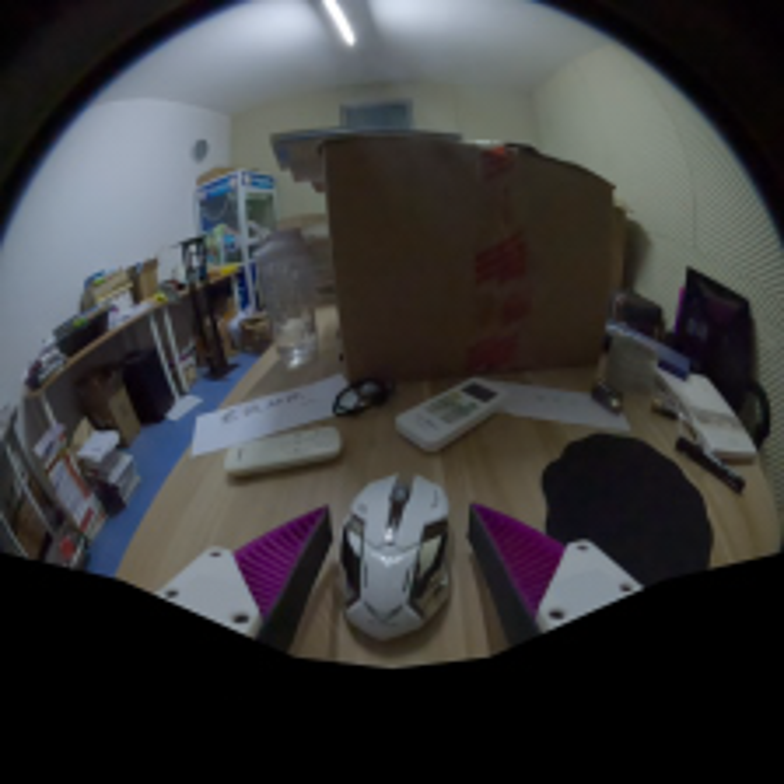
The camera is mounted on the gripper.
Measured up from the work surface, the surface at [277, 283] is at 0.138 meters.
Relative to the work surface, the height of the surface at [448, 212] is 0.215 meters.
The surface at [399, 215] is 0.212 meters above the work surface.
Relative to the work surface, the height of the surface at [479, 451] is 0.000 meters.
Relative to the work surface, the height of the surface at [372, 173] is 0.265 meters.
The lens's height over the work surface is 0.194 meters.
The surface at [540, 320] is 0.079 meters above the work surface.
